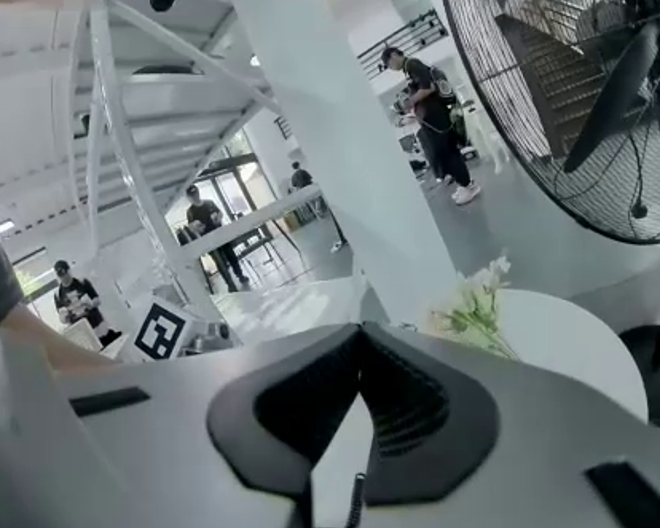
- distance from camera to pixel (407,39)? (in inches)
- around 149.1 inches
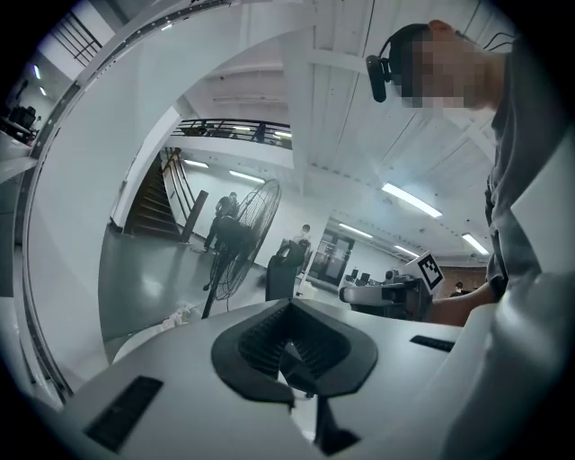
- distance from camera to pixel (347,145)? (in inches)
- around 71.8 inches
